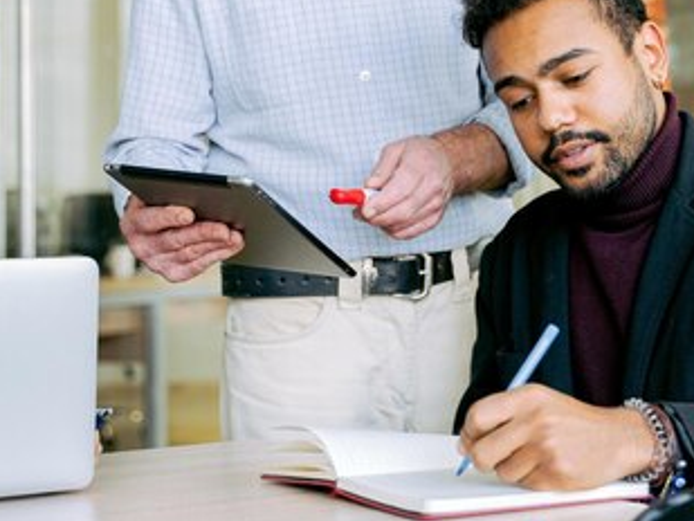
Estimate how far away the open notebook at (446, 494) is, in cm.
144.5
